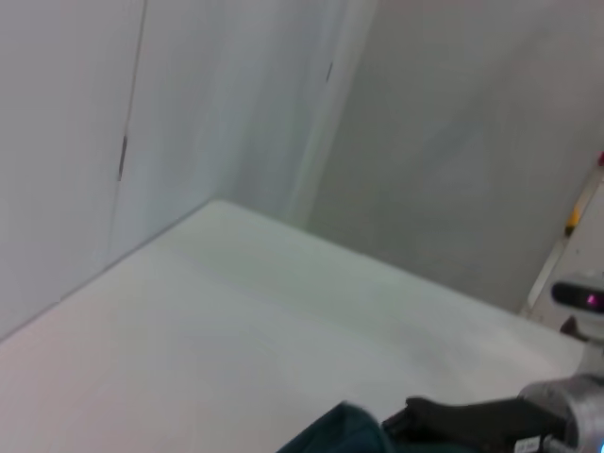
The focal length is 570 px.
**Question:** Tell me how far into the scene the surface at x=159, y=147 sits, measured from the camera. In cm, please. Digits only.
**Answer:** 58

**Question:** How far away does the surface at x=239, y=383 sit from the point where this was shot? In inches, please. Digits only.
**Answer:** 20

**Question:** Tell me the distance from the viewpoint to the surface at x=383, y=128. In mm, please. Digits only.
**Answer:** 1445

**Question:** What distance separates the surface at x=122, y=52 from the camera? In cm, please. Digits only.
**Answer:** 45

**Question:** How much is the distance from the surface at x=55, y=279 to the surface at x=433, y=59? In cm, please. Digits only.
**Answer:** 111

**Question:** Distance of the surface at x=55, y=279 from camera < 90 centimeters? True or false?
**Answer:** True

